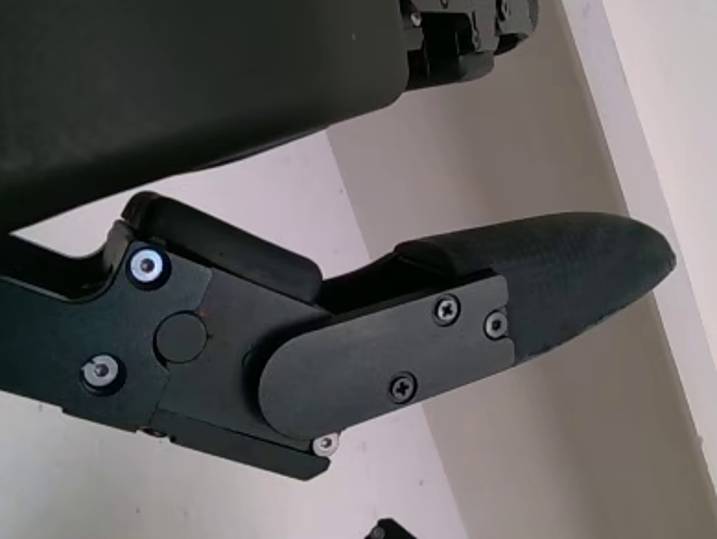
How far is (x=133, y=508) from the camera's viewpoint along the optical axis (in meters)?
0.28

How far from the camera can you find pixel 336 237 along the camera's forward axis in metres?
0.54

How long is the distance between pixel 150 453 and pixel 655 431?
405 millimetres

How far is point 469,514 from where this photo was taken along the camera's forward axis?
61.3 cm

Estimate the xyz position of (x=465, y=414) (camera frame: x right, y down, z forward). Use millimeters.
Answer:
(87, 118, 595)

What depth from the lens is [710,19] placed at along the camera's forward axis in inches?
19.19

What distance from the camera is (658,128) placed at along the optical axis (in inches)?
19.99

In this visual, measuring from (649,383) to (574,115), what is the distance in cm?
20.6

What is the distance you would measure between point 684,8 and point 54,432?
18.39 inches

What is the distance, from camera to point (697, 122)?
503 millimetres

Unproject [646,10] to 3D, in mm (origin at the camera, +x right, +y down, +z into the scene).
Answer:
(197, -177, 493)

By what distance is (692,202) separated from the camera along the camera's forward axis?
1.692ft

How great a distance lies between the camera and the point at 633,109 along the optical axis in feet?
1.60

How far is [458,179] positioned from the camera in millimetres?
556

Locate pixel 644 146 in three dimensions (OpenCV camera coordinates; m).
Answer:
(0.193, -0.083, 0.490)
